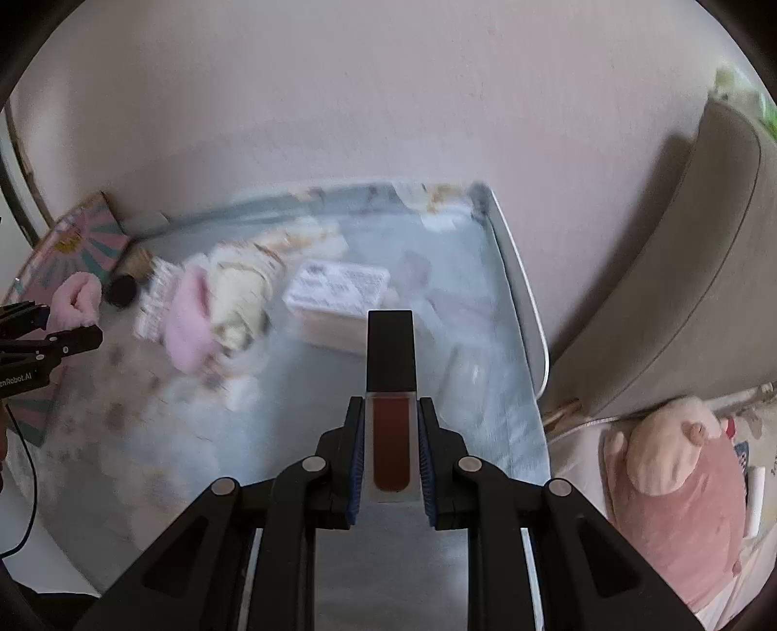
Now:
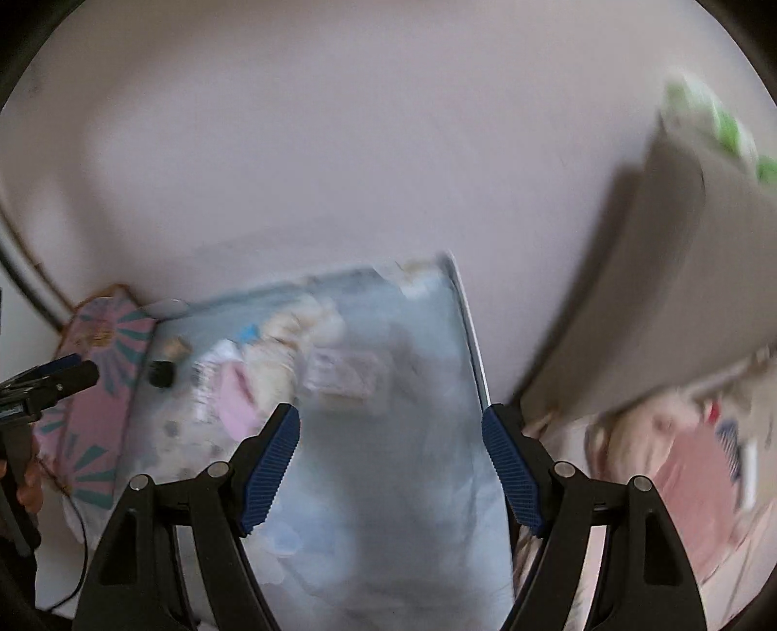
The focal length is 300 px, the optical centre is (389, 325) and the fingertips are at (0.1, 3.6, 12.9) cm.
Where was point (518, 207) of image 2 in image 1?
[568, 149]
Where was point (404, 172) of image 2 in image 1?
[449, 79]
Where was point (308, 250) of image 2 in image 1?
[318, 157]
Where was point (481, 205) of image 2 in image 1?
[530, 136]
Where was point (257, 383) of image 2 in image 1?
[218, 288]
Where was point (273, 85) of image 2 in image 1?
out of view
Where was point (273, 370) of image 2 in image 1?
[243, 274]
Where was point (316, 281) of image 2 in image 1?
[321, 194]
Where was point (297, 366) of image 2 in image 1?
[276, 278]
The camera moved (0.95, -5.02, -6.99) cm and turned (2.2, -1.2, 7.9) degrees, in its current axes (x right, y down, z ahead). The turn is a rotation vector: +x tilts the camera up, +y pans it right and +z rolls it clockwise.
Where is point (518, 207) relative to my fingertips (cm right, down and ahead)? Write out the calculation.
Match in image 1: (568, 149)
Lens distortion: too large to triangulate
Depth ≈ 27.6 cm
Right of the camera ≈ 13.5 cm
Down from the camera ≈ -12.4 cm
Offset = (right, down, depth) − fingertips = (13.5, -12.4, 27.6) − (0.1, 3.6, 12.9) = (13.4, -16.0, 14.7) cm
Between the fingers? no
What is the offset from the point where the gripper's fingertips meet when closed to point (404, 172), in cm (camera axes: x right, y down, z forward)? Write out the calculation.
Match in image 1: (449, 79)
Lens distortion: too large to triangulate
Depth ≈ 25.0 cm
Right of the camera ≈ 1.4 cm
Down from the camera ≈ -14.2 cm
Offset = (right, down, depth) − fingertips = (1.4, -14.2, 25.0) − (0.1, 3.6, 12.9) = (1.3, -17.8, 12.1) cm
Between the fingers? no
